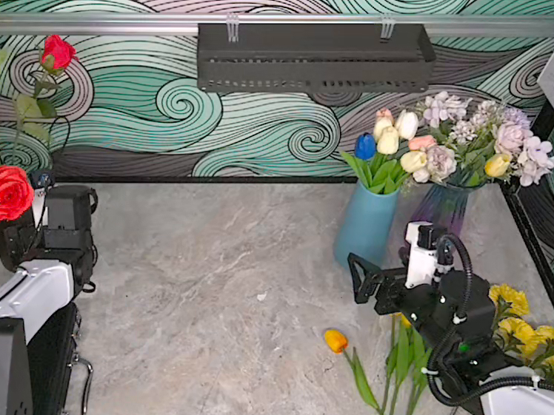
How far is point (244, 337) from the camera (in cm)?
98.3
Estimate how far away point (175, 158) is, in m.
1.24
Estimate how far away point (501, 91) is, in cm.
111.1
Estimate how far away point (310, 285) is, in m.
1.06
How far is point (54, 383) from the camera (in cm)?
86.2
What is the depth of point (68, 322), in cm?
93.3
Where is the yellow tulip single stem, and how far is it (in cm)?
(401, 355), 94.2 cm
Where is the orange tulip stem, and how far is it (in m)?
(335, 341), 0.951 m
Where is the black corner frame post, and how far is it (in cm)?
(542, 128), 114.2 cm
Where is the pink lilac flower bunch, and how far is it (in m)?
(467, 140), 0.898 m
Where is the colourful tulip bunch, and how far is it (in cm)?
(393, 148), 86.0 cm
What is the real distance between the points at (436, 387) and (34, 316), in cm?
49.3
